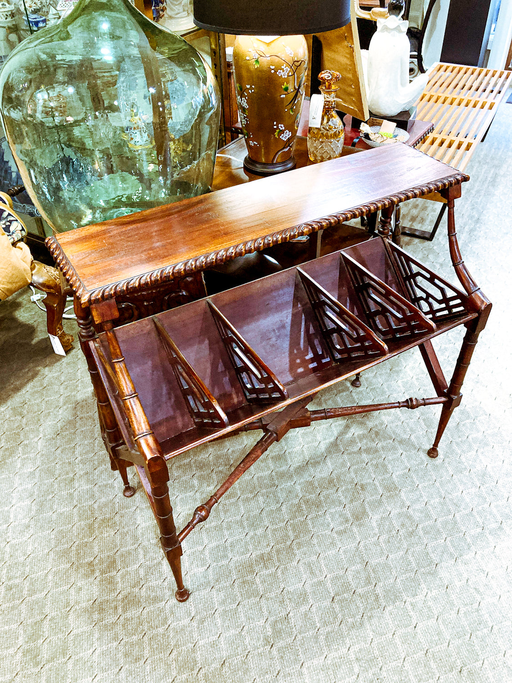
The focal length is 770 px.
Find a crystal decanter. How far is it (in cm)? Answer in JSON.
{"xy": [328, 123], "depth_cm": 198.4}
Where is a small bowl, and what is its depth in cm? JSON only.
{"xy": [395, 135], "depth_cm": 241.6}
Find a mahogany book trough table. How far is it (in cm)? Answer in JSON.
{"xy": [259, 318], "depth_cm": 189.7}
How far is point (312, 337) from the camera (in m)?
1.938
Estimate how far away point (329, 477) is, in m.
2.097
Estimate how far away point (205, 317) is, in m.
1.814
